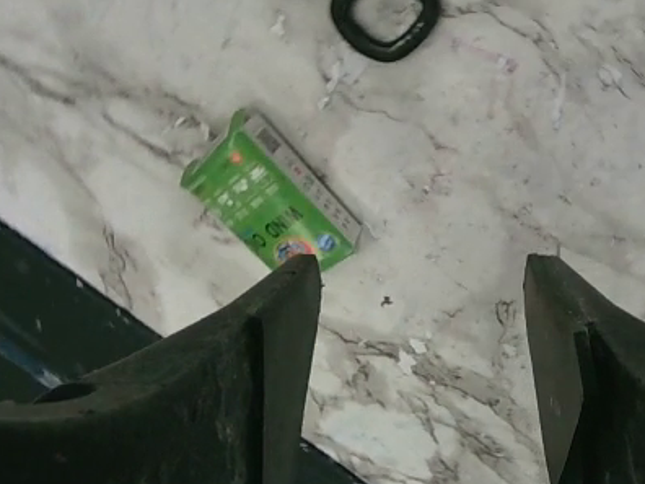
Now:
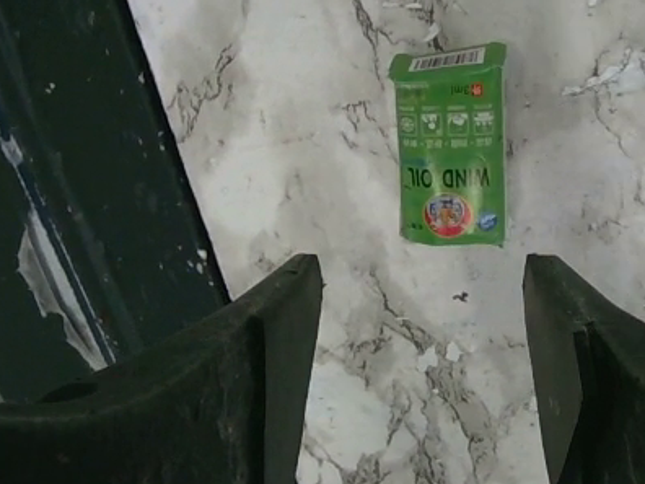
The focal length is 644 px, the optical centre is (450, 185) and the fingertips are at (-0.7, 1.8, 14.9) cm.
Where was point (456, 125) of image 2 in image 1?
[244, 191]
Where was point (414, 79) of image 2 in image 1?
[196, 177]
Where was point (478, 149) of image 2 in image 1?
[273, 196]
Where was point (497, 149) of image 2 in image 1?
[287, 186]
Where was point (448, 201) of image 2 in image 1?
[286, 246]
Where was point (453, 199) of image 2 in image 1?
[288, 243]
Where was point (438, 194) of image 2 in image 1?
[276, 246]
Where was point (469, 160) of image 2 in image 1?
[275, 208]
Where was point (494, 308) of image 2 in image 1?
[416, 294]
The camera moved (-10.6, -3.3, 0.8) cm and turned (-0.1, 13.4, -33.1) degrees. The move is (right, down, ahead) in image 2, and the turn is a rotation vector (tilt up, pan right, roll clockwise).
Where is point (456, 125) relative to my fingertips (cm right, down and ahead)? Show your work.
Same point in image 1: (244, 191)
Lens distortion: small
Corrected for the turn = (244, 191) rotated by (0.1, -13.4, 33.1) degrees = (105, 19)
Disparity in x = 105 - 456 = -351 px
Pixels from centre = 105 - 450 = -345 px
Depth = (focal length × move right - pixels from centre × move ahead) / disparity = (644 × (-10.6) - (-345) × 0.8) / (-351) = (-6826.4 - (-276)) / (-351) = -6550.4 / (-351) = 18.7 cm
Right of the camera = (x - centre x) × depth / focal length = (456 - 450) × 18.7 / 644 = 0.2 cm
Down from the camera = (y - centre y) × depth / focal length = (125 - 185) × 18.7 / 644 = -1.7 cm
From the fingertips = (right, down, depth) - fingertips = (0.2, -1.7, 18.7) - (-0.7, 1.8, 14.9) = (0.9, -3.5, 3.8) cm
Would closing now pinch that exact spot? no
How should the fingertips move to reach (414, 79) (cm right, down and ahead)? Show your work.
Same point in image 1: (196, 177)
Lens distortion: small
Corrected for the turn = (196, 177) rotated by (0.1, -13.4, 33.1) degrees = (64, -26)
Disparity in x = 64 - 414 = -350 px
Pixels from centre = 64 - 450 = -386 px
Depth = (focal length × move right - pixels from centre × move ahead) / disparity = (644 × (-10.6) - (-386) × 0.8) / (-350) = (-6826.4 - (-308.8)) / (-350) = -6517.6 / (-350) = 18.6 cm
Right of the camera = (x - centre x) × depth / focal length = (414 - 450) × 18.6 / 644 = -1.0 cm
Down from the camera = (y - centre y) × depth / focal length = (79 - 185) × 18.6 / 644 = -3.1 cm
From the fingertips = (right, down, depth) - fingertips = (-1.0, -3.1, 18.6) - (-0.7, 1.8, 14.9) = (-0.3, -4.9, 3.7) cm
Would closing now pinch that exact spot? no
